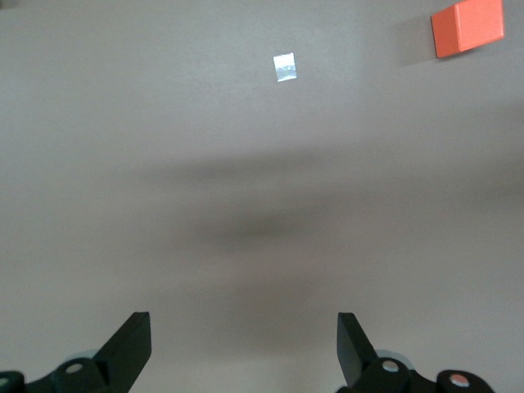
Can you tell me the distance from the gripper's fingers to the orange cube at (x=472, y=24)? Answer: The fingertips are 389 mm from the orange cube at (x=472, y=24).
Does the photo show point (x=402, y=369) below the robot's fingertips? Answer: Yes.
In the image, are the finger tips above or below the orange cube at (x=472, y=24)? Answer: In the image, the finger tips are below the orange cube at (x=472, y=24).
